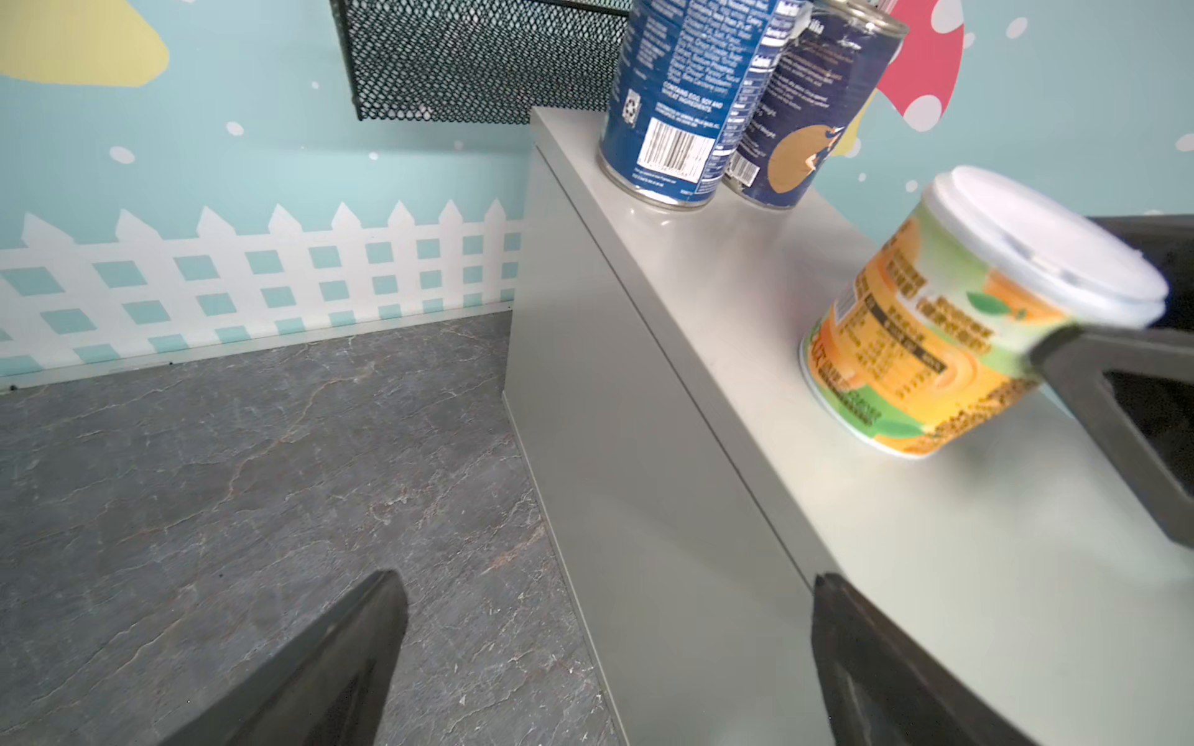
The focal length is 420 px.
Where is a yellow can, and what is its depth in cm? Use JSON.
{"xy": [992, 268], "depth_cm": 12.9}
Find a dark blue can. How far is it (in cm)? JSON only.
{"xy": [698, 58], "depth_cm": 20.4}
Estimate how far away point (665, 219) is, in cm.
25.4
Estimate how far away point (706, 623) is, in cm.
22.3
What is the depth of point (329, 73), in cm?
39.6
